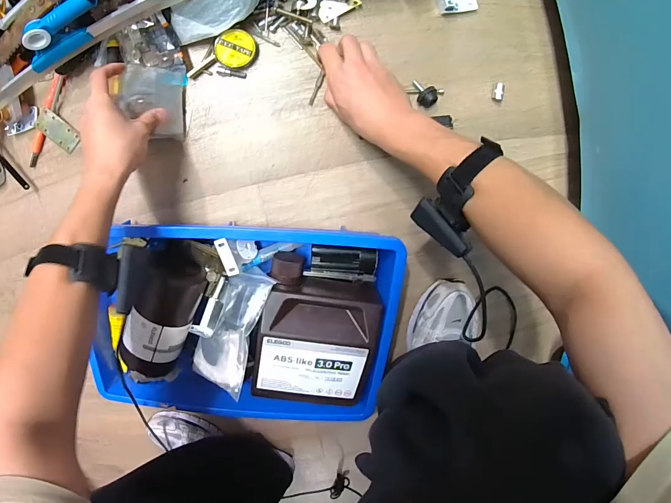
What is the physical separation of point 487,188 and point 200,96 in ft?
1.18

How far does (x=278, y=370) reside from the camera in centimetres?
47.4

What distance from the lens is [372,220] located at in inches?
20.42

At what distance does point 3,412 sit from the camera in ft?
0.59

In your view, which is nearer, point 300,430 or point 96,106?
point 96,106

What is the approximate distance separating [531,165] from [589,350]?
1.282 ft

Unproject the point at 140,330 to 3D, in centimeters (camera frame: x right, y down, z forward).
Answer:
(-25.3, 10.3, 44.0)

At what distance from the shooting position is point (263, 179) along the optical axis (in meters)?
0.48

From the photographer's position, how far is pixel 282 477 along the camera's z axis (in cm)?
59.4

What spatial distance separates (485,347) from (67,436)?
629 mm

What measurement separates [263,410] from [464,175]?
423 millimetres

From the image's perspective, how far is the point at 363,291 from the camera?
0.50 m

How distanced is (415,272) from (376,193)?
134mm

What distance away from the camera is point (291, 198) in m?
0.50

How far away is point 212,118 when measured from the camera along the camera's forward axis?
45.2 cm

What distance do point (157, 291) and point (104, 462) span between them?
568 mm

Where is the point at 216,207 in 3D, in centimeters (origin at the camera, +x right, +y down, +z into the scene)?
(-15.9, -6.1, 49.2)

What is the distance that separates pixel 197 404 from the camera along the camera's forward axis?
51.9cm

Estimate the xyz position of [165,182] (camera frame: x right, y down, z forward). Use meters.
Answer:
(-0.226, -0.096, 0.469)
